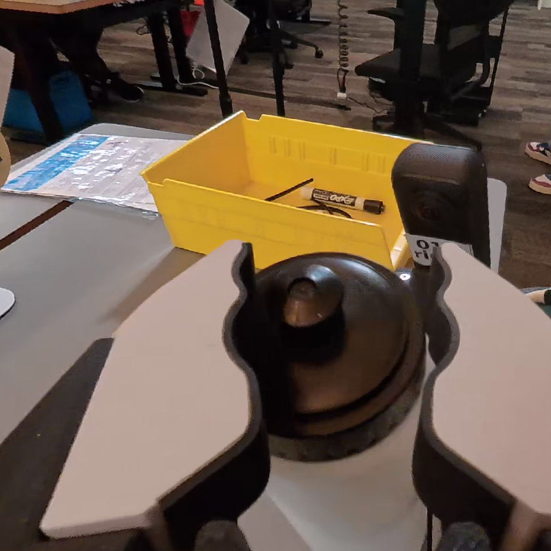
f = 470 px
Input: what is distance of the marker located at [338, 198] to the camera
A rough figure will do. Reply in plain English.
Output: The estimated depth of the marker located at [338, 198] from the camera is 641 millimetres.
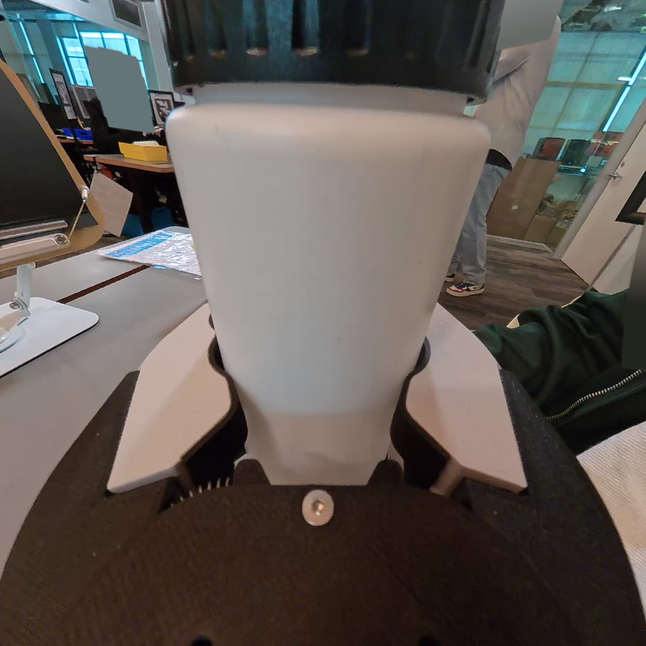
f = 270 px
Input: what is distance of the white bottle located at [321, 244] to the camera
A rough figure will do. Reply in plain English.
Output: The estimated depth of the white bottle located at [321, 244] from the camera is 53 millimetres.
